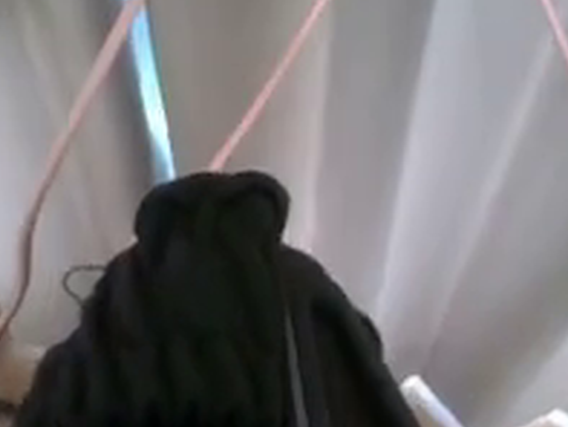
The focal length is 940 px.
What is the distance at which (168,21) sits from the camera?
0.672 meters

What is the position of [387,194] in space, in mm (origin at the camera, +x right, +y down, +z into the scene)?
(82, -13, 783)

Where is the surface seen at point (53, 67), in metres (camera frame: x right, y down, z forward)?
(-0.191, -0.119, 0.778)

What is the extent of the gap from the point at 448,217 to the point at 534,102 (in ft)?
0.552

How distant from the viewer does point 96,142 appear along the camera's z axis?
0.811m

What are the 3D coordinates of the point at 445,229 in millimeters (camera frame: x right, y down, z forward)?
(148, 18, 901)

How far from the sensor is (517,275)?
0.932m

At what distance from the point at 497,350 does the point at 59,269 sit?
0.541m

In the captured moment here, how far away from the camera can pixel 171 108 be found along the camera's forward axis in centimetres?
74.4

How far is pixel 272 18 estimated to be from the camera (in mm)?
677

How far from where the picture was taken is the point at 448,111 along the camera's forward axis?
0.704 metres

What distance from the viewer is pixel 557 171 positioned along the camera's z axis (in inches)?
30.63

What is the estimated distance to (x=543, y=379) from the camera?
41.14 inches

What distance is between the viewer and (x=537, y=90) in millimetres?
723
